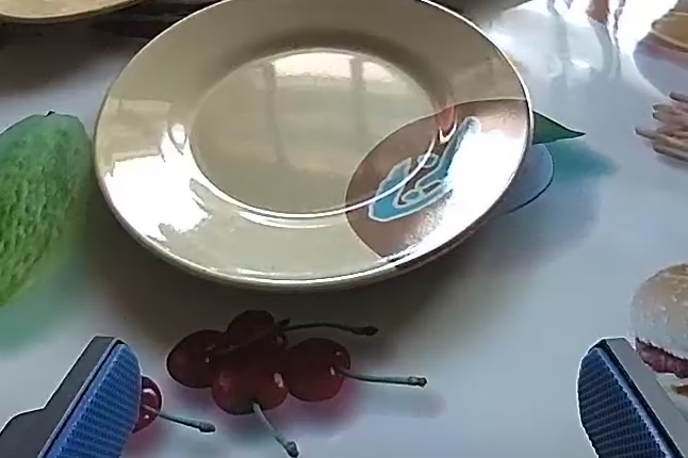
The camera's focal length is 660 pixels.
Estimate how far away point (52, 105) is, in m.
0.25
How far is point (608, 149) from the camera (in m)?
0.22
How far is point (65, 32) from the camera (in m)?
0.28
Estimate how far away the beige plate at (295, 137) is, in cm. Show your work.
Actual size: about 14.6 cm
Edge pixels: (95, 137), (529, 137)
Size in the image = 529 - 95 = 434 px
Distance = focal length * actual size / size in the image = 660 * 14.6 / 434 = 22.2 cm
